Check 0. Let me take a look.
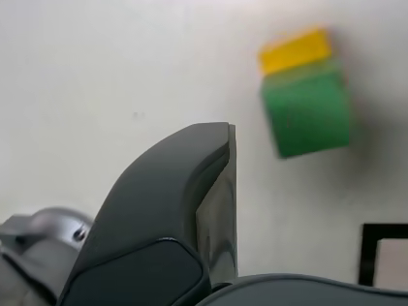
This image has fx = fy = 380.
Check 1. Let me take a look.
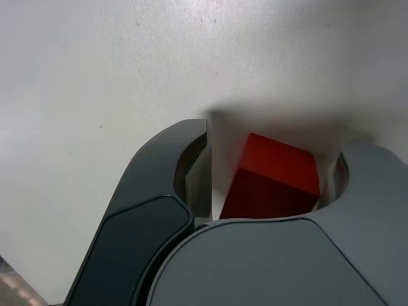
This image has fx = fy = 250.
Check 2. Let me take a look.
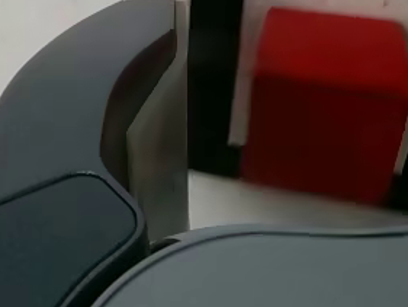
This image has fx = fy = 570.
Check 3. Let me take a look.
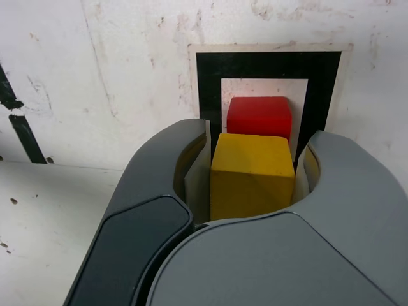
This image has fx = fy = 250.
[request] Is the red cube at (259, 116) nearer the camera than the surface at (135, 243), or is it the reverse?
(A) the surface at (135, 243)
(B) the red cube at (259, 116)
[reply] (A)
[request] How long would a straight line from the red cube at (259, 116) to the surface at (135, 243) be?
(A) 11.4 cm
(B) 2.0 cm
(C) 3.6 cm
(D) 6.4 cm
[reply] (A)
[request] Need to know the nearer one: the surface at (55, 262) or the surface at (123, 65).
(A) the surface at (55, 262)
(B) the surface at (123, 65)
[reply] (B)
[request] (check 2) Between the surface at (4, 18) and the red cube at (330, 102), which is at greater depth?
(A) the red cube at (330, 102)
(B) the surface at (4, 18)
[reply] (B)
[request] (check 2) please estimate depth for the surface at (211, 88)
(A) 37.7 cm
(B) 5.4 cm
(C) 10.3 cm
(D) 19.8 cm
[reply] (D)
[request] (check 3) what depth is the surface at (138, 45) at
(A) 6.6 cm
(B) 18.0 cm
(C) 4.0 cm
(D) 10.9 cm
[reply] (B)
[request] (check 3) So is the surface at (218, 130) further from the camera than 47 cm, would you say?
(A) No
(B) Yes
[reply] (A)
